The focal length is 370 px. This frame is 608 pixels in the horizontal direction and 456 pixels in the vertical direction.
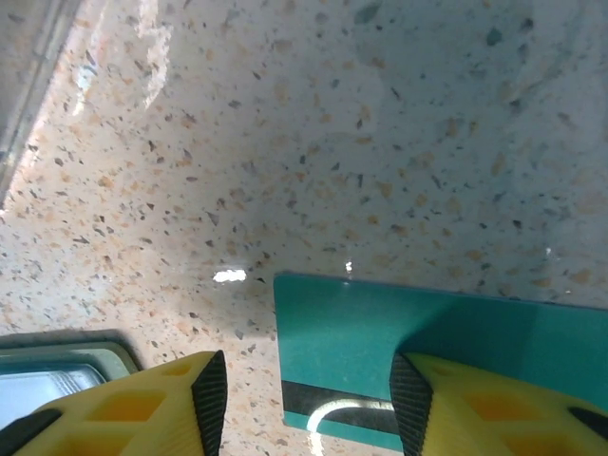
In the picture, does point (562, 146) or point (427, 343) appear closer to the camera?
point (562, 146)

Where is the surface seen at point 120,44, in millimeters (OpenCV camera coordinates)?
(-39, -39, 77)

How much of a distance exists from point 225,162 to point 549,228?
66 mm

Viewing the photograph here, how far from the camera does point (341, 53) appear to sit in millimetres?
66

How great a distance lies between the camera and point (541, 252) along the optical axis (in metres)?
0.07

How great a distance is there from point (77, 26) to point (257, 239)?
60 millimetres

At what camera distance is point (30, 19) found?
0.263 ft

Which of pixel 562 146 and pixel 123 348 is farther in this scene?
pixel 123 348

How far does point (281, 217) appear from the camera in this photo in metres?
0.08

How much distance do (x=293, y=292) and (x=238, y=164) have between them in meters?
0.03

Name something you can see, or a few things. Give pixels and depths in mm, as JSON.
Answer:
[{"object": "teal card", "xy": [380, 322], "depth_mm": 88}]

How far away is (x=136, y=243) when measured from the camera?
3.91 inches

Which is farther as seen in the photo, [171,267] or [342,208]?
[171,267]

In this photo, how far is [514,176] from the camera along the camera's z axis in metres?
0.07

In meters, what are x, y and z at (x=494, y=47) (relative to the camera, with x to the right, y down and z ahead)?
(0.031, -0.030, 0.060)

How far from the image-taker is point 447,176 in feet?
0.23

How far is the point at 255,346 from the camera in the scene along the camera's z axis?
0.10 m

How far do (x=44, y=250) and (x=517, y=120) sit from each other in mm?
127
